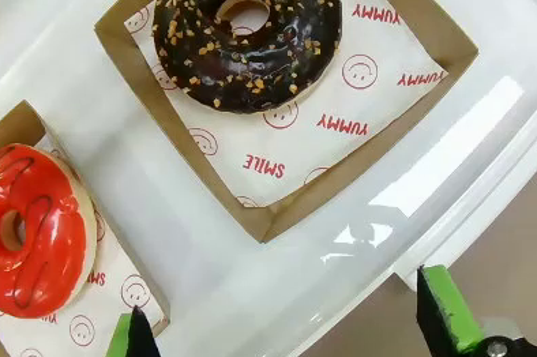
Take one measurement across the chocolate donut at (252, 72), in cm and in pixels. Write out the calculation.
Actual size ≈ 8.9 cm
Edge pixels: (156, 43), (339, 1)
Size in pixels = √((339 − 156)² + (43 − 1)²) = 188 px
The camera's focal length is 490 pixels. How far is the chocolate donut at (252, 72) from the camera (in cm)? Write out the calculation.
Depth = focal length × actual size / size in pixels = 490 × 8.9 / 188 = 23.2 cm
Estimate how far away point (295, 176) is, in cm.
24.1
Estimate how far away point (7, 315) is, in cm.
26.5
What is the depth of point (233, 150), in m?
0.249
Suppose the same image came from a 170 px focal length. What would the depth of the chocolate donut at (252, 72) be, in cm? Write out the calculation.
Depth = focal length × actual size / size in pixels = 170 × 8.9 / 188 = 8.0 cm
